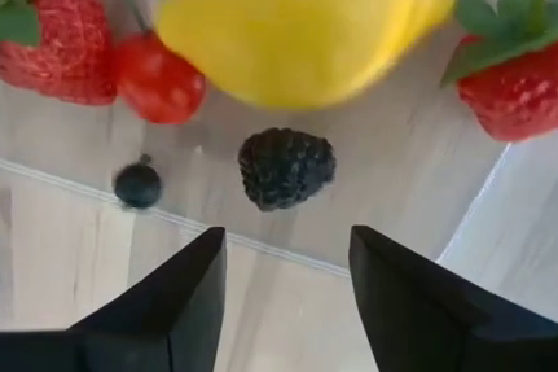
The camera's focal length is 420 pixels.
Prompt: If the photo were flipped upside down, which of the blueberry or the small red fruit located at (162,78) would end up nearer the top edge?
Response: the blueberry

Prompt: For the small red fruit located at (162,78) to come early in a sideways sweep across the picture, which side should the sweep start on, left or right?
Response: left

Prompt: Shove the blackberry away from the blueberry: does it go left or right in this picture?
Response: right

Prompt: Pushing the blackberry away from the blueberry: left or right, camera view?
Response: right

